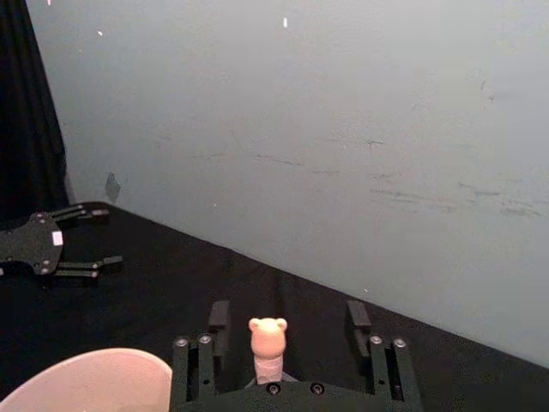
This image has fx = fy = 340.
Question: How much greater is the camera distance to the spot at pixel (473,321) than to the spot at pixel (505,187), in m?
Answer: ~0.057 metres

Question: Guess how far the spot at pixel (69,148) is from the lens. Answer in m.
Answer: ~0.877 metres

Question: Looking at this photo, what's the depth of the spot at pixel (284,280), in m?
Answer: ~0.515 metres

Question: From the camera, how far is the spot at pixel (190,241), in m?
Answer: ~0.639 metres

